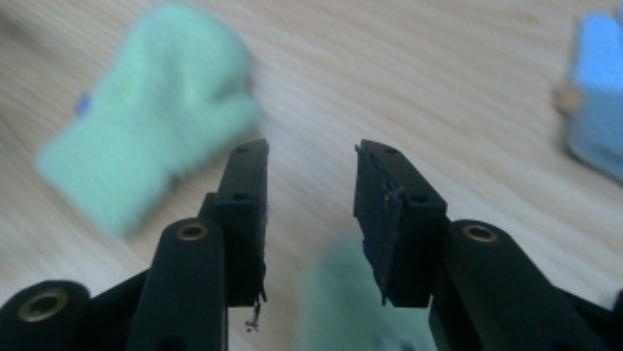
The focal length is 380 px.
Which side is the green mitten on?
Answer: Left
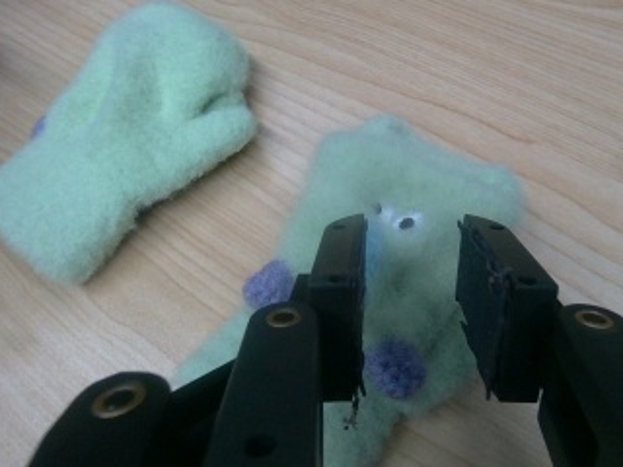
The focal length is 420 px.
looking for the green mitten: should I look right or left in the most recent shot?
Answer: Left
